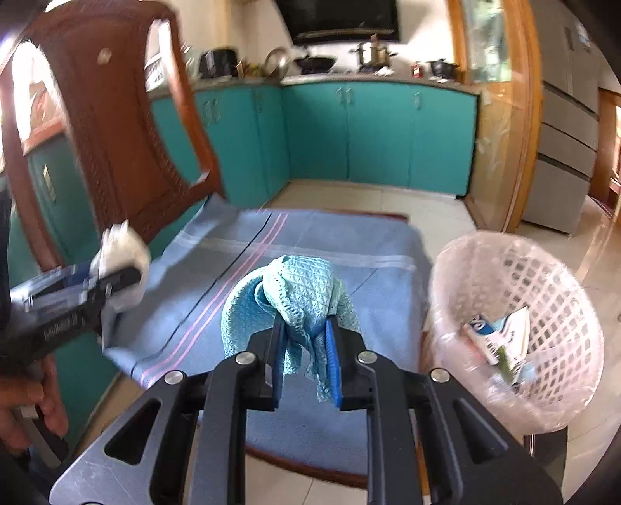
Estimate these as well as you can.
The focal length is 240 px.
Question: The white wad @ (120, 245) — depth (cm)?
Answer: Roughly 14.9 cm

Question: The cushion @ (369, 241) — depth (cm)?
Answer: Roughly 35.4 cm

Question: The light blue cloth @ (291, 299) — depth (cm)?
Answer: Roughly 10.4 cm

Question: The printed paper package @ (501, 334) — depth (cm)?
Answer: Roughly 27.5 cm

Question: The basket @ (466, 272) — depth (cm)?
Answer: Roughly 27.5 cm

